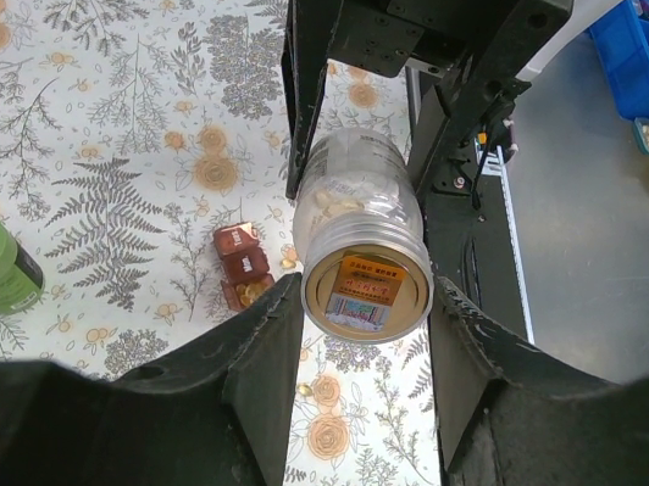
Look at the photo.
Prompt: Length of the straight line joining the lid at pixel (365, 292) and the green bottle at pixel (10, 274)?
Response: 327 mm

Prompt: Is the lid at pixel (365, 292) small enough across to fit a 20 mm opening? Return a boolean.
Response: false

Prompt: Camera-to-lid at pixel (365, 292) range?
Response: 140 mm

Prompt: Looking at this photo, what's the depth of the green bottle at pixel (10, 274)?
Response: 339 mm

